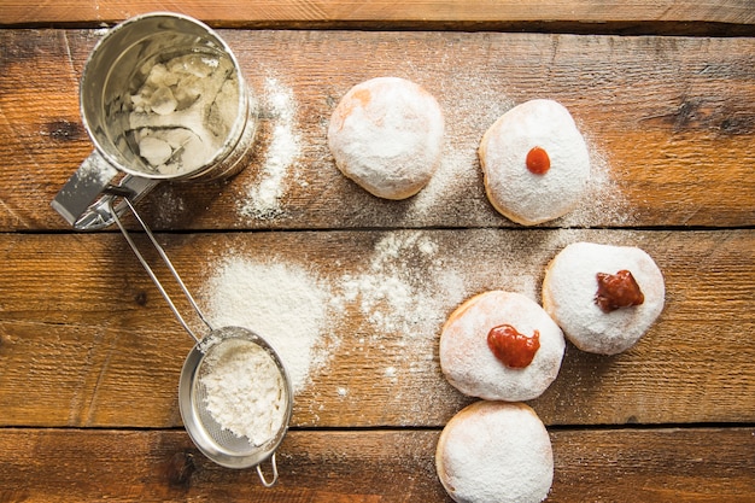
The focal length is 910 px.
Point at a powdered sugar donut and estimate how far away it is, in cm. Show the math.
Position in the image: (534, 163)
Edges: (531, 224), (538, 99)
Span in the image = √((538 - 531)² + (224 - 99)²) = 125 px
Real span ≈ 8.0 cm
Distance = focal length × real span / span in the image = 910 × 8.0 / 125 = 58.2 cm
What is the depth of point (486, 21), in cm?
61.3
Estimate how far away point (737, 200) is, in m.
0.616
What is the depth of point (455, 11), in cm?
61.2
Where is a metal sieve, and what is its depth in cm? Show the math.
Position in the image: (199, 366)
Edges: (127, 197), (267, 486)
Span in the image = √((267 - 127)² + (486 - 197)²) = 321 px
Real span ≈ 20.5 cm
Distance = focal length × real span / span in the image = 910 × 20.5 / 321 = 58.1 cm
